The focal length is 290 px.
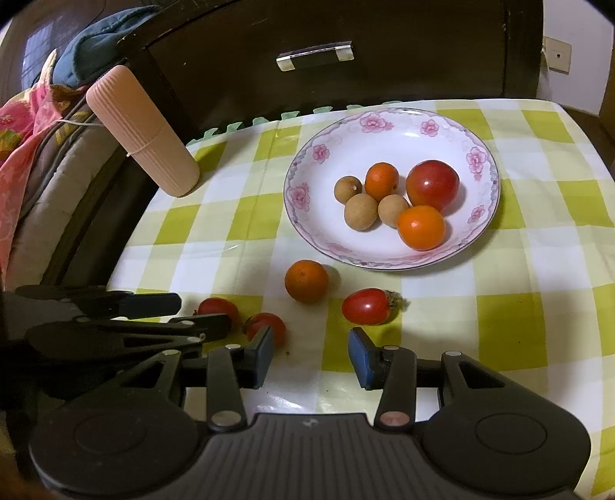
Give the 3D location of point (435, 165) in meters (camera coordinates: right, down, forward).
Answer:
(0.093, -0.076, 0.189)

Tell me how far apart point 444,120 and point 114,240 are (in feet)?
1.396

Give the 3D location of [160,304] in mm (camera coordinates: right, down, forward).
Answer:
(-121, 30, 207)

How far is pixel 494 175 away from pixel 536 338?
12.7 centimetres

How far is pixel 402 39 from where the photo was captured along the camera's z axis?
0.229 metres

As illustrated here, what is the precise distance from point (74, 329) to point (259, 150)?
29.5 cm

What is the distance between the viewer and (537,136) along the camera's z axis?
8.42 inches

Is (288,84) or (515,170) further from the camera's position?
(288,84)

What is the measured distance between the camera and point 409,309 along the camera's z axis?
19.6cm

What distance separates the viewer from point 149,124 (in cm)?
24.6

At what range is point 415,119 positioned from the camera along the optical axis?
0.245 metres

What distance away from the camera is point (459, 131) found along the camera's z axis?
21.6 centimetres

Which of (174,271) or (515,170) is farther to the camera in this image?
(174,271)

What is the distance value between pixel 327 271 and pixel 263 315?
0.203 feet

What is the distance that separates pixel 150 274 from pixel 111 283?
0.245 ft

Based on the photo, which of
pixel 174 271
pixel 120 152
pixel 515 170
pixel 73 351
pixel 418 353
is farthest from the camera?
pixel 120 152

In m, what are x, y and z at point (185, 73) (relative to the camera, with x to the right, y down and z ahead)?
(-0.177, -0.275, 0.309)

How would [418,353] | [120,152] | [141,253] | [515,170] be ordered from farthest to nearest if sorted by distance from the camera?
1. [120,152]
2. [141,253]
3. [515,170]
4. [418,353]

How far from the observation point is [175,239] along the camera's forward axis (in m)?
0.303

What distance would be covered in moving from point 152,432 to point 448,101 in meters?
0.384

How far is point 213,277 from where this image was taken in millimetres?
262

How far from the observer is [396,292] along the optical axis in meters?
0.206

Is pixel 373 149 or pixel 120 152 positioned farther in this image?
pixel 120 152
